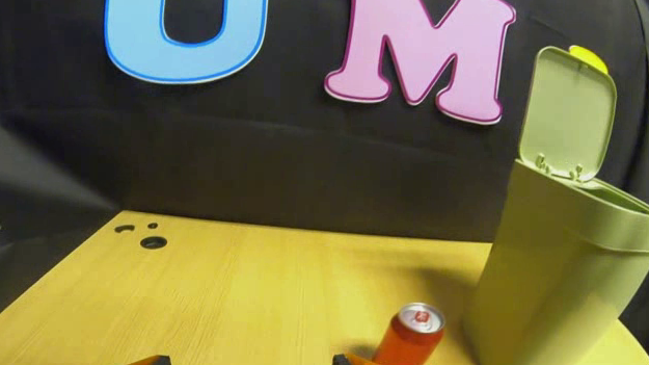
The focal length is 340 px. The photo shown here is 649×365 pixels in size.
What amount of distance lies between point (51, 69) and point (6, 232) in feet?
1.345

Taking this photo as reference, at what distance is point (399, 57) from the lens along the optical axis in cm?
53.5

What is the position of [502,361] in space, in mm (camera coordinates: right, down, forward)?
(247, 242, 325)

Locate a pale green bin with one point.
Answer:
[564, 277]

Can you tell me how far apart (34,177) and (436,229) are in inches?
33.62

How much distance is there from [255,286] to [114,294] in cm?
21.8

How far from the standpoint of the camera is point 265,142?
0.581 m

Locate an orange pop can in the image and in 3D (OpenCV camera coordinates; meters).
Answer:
[410, 337], at (0.095, 0.170, 0.294)

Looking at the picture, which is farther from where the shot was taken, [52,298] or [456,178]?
[456,178]

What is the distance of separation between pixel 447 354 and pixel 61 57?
857 millimetres

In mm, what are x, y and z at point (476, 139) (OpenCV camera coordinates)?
(289, -94, 578)

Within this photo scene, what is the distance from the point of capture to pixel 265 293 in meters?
0.467

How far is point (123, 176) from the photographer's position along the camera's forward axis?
0.577m

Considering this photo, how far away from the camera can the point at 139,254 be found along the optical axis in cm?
49.9

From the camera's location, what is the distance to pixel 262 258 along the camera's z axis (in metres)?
0.560

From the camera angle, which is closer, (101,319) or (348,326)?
(101,319)

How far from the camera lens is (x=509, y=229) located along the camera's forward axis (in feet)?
1.265

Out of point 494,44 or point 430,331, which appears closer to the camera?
point 430,331

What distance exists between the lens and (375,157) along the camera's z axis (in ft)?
2.008

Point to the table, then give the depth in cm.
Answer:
(226, 298), 43.6 cm
